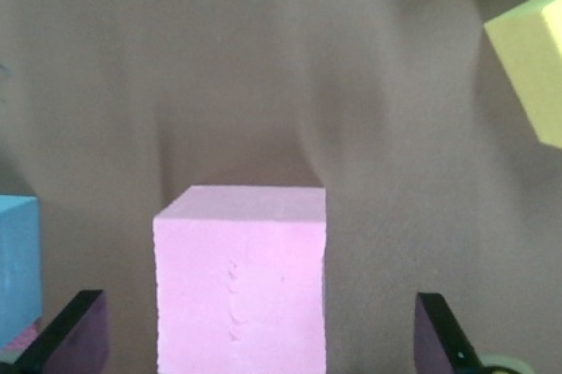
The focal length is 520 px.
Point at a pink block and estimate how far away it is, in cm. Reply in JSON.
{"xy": [240, 250], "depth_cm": 17.2}
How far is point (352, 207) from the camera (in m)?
0.243
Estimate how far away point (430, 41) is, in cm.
23.5
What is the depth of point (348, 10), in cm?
23.5
